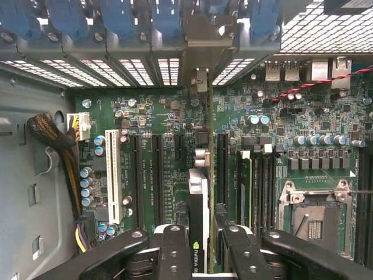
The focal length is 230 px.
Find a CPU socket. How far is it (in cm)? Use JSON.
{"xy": [317, 215], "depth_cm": 22.9}
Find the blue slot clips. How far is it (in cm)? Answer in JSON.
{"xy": [165, 17], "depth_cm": 9.4}
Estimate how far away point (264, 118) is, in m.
0.216
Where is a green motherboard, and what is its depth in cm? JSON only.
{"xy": [292, 133], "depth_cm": 22.3}
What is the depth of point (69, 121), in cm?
18.8
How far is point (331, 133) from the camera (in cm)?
22.5
